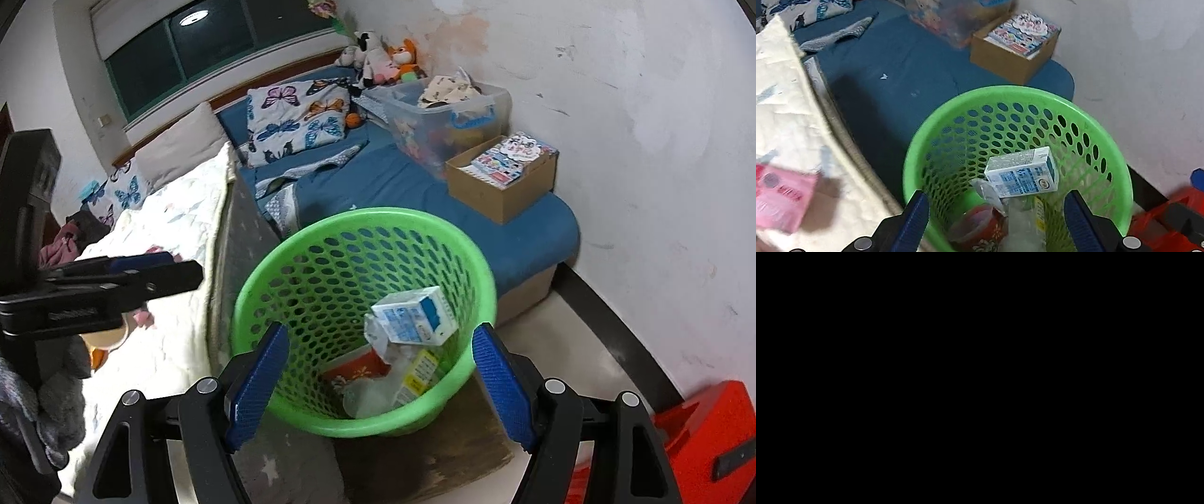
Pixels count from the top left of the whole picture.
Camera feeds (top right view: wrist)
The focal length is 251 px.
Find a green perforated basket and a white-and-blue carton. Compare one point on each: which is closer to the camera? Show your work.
Green perforated basket: at (930, 147), depth ~ 29.4 cm
White-and-blue carton: at (1022, 172), depth ~ 38.4 cm
Comparison: 29.4 < 38.4
Closer: green perforated basket
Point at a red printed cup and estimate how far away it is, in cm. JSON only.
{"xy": [979, 230], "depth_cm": 35.5}
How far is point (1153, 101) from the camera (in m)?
0.727
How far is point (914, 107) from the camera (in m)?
0.670
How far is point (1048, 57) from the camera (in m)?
0.884
